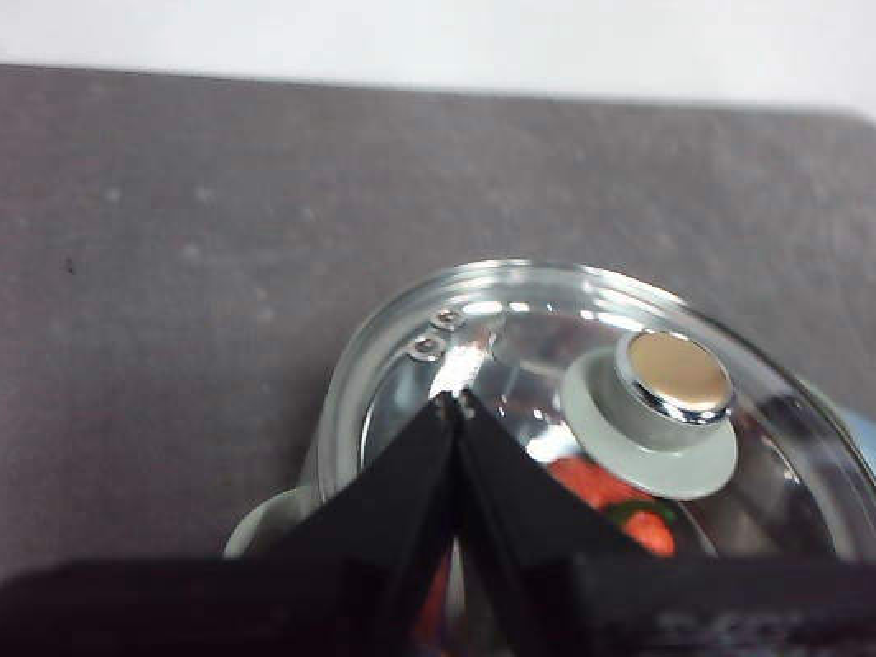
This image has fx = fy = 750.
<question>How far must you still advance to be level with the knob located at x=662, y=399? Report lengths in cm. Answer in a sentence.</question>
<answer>Depth-wise, along the approach, the knob located at x=662, y=399 lies in front of the fingers by 11.1 cm.</answer>
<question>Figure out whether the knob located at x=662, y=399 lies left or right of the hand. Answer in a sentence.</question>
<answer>To bring the tool in line with the knob located at x=662, y=399, nudge it right.</answer>
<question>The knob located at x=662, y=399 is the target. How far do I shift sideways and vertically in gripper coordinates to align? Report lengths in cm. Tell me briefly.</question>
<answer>You'd move 7.2 cm to the right and 6.3 cm down.</answer>
